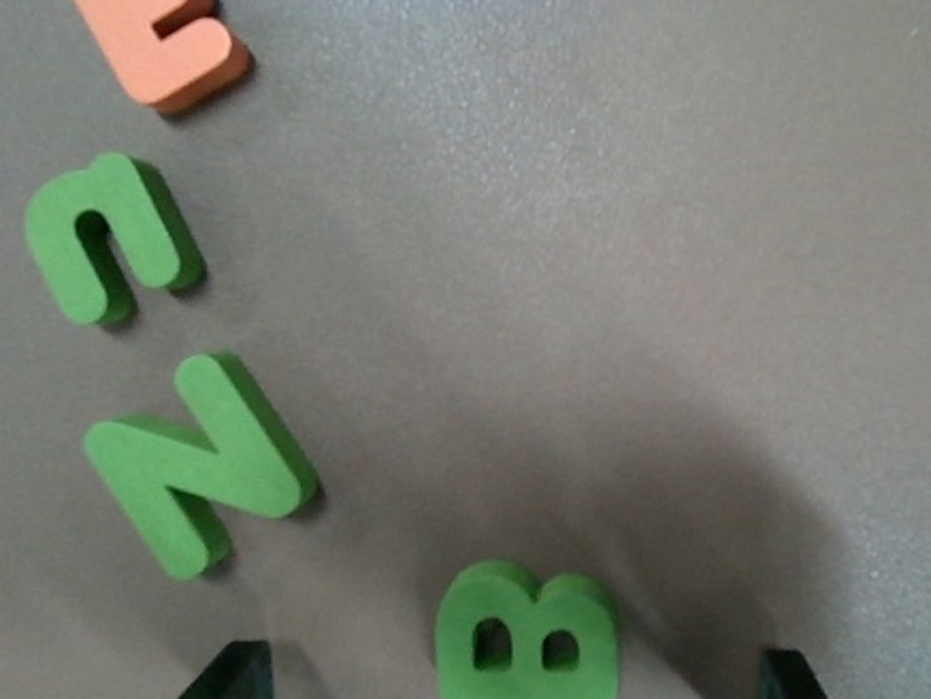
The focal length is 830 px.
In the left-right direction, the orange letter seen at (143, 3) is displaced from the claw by 6 cm to the left.
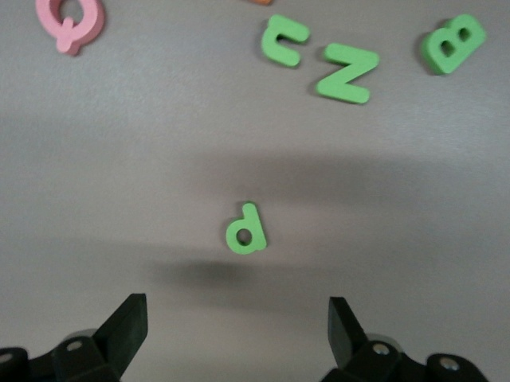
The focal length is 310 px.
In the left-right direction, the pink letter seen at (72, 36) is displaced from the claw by 9 cm to the left.
